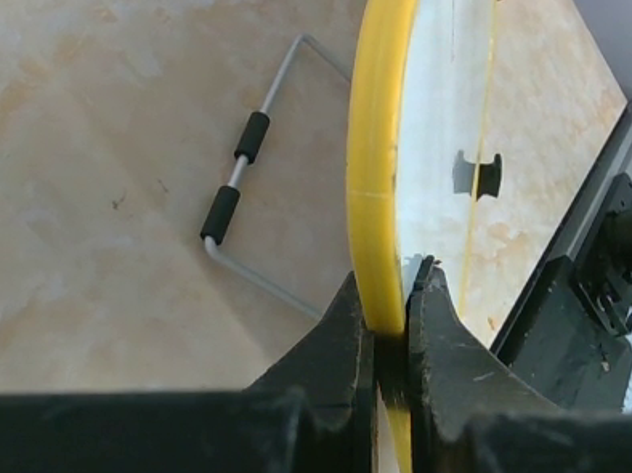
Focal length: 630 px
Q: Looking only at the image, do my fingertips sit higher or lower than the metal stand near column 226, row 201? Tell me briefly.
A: In the image, the fingertips appear lower than the metal stand near column 226, row 201.
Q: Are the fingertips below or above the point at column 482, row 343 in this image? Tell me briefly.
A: The fingertips appear above the point at column 482, row 343 in the image.
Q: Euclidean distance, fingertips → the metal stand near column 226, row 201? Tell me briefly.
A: The metal stand near column 226, row 201 lies roughly 6.2 in from the fingertips.
